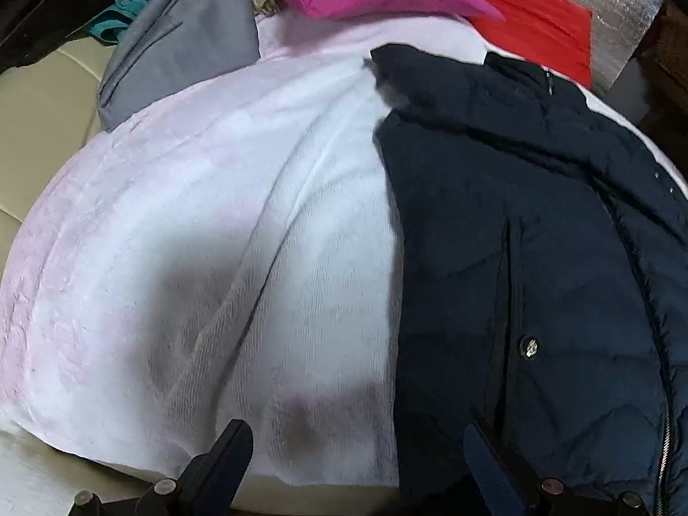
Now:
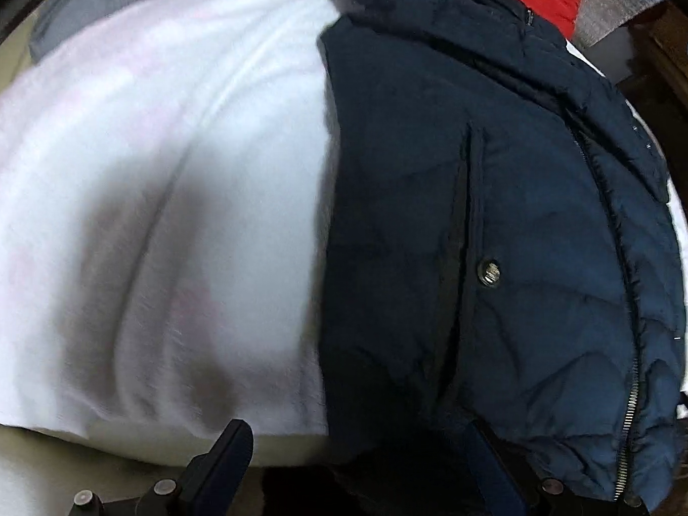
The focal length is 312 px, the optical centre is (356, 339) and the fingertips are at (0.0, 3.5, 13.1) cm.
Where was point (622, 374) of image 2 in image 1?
[654, 422]
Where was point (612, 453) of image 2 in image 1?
[648, 496]
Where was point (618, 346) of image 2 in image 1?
[648, 397]
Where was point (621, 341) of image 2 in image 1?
[651, 392]
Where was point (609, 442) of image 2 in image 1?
[645, 486]
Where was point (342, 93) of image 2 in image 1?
[401, 196]
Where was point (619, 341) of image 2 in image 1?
[649, 392]
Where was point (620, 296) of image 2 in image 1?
[649, 349]
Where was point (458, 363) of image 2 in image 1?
[505, 423]
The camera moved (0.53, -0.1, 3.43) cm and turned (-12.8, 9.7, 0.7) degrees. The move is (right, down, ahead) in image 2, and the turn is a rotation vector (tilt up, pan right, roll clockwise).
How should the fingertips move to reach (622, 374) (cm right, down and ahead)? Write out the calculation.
Same point in image 1: (654, 422)
Lens distortion: too large to triangulate
Depth: about 19.0 cm
Right of the camera: about 22.6 cm
Down from the camera: about 2.9 cm
From the fingertips = (right, down, depth) - fingertips = (22.6, 2.9, 19.0) - (0.0, 3.5, 13.1) = (22.6, -0.6, 5.9) cm
Would closing now pinch that exact spot? no
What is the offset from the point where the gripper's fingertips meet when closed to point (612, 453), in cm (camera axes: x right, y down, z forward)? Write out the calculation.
Same point in image 1: (648, 496)
Lens distortion: too large to triangulate
Depth: about 19.9 cm
Right of the camera: about 23.6 cm
Down from the camera: about 10.5 cm
From the fingertips = (right, down, depth) - fingertips = (23.6, 10.5, 19.9) - (0.0, 3.5, 13.1) = (23.6, 7.0, 6.8) cm
Would closing now pinch that exact spot? no
